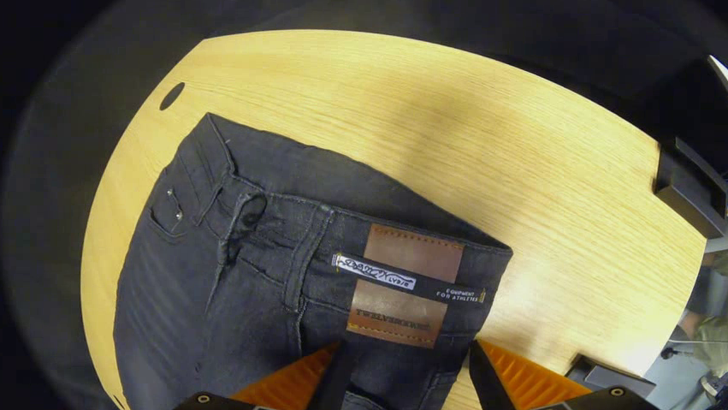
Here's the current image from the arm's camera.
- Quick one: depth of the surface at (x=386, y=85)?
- Around 206 millimeters
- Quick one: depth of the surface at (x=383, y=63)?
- Around 216 millimeters
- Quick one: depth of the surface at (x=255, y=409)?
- Around 61 millimeters
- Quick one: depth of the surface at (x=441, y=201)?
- Around 163 millimeters
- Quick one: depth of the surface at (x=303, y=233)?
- Around 168 millimeters
